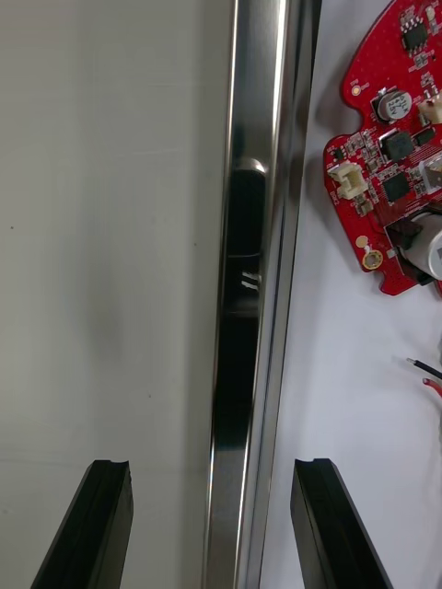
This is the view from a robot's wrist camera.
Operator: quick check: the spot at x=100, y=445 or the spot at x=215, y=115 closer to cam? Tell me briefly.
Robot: That would be the spot at x=215, y=115.
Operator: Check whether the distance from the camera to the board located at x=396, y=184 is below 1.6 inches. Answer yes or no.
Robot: No
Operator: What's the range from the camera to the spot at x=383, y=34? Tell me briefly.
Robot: Maybe 3.3 inches.
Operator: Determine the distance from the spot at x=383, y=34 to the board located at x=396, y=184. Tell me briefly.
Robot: Looks like 1.4 inches.
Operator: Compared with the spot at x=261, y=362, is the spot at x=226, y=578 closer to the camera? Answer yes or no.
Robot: No
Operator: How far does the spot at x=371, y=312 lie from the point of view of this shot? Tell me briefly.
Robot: It's about 4.6 inches away.
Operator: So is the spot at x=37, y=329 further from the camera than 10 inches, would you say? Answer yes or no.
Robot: No
